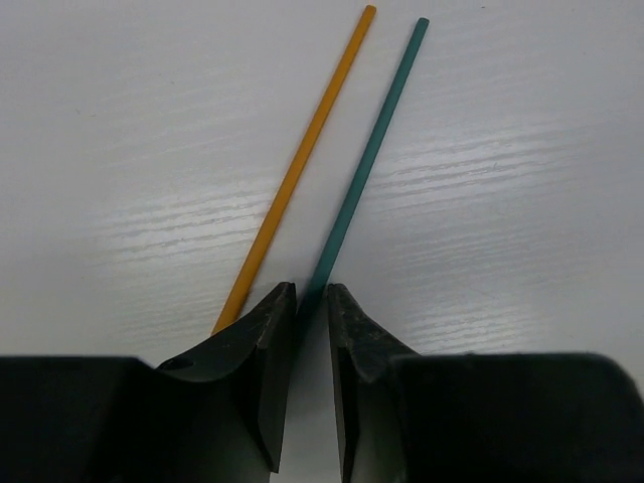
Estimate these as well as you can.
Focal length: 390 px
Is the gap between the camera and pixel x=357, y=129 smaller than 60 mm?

no

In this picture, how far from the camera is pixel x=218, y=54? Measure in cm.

14 cm

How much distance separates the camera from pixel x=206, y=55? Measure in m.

0.14 m

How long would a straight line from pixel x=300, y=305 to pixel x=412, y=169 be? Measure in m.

0.07 m

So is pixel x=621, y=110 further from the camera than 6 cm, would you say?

yes

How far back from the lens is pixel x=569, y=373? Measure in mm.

33 mm

